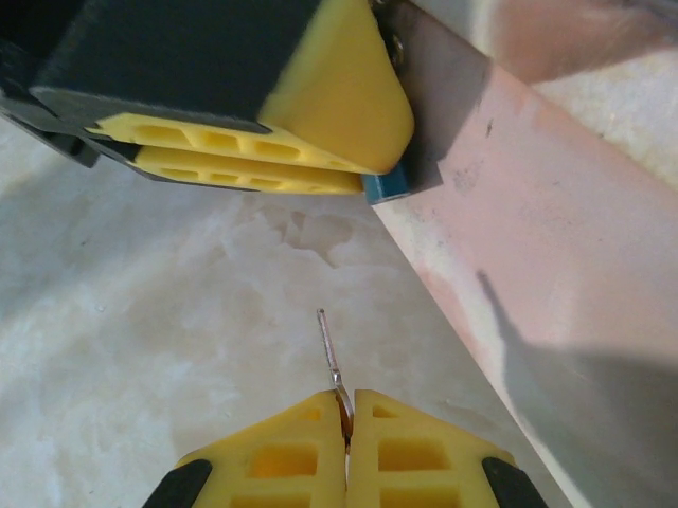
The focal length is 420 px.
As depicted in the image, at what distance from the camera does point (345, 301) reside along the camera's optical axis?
0.641 ft

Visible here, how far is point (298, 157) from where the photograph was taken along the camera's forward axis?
0.089m

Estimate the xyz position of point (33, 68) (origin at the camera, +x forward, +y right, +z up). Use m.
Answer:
(0.071, -0.052, 0.033)

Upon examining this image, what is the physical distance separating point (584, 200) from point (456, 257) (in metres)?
0.042

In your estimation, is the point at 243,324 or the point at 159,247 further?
the point at 159,247

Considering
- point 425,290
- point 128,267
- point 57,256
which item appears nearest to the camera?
point 425,290

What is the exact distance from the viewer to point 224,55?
0.070m

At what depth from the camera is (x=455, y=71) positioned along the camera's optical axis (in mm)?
93

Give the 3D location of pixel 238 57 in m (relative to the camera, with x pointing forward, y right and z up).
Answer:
(0.071, -0.017, 0.034)

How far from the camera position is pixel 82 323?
8.98 inches

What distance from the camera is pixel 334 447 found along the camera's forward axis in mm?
67

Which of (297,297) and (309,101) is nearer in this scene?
(309,101)

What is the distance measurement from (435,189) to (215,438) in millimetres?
140

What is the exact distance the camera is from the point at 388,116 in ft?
0.307

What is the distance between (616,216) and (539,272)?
2.0 centimetres

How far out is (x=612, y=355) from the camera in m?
0.070

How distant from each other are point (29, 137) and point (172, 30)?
14.75 inches
